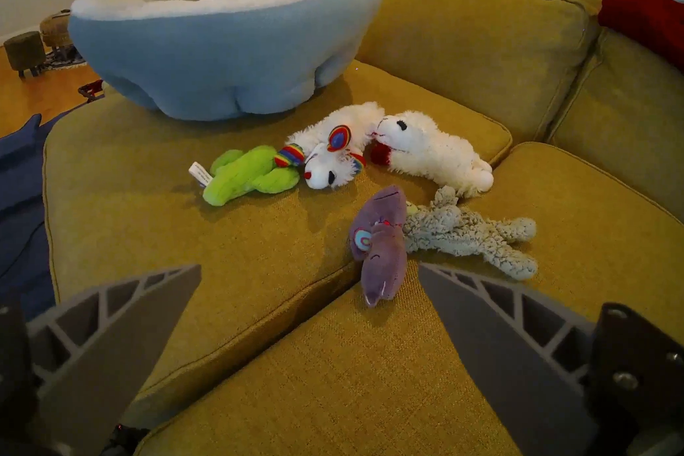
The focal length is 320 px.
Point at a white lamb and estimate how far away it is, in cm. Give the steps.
Pixel: (414, 147)
Edges: (375, 129), (492, 175)
Size in pixels = sqrt((492 - 375)^2 + (175 - 129)^2) = 126 px
Real size ≈ 15.9 cm
Distance = focal length * real size / size in pixels = 320 * 15.9 / 126 = 40.4 cm
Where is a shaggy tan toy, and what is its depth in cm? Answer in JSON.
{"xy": [455, 231], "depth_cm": 29.4}
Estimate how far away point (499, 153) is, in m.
0.486
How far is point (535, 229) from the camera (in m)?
0.303
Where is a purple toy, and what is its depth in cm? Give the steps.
Pixel: (376, 236)
Edges: (377, 192), (378, 301)
Size in pixels = sqrt((378 - 377)^2 + (301 - 192)^2) = 109 px
Real size ≈ 10.2 cm
Distance = focal length * real size / size in pixels = 320 * 10.2 / 109 = 29.9 cm
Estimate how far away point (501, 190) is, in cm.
38.9
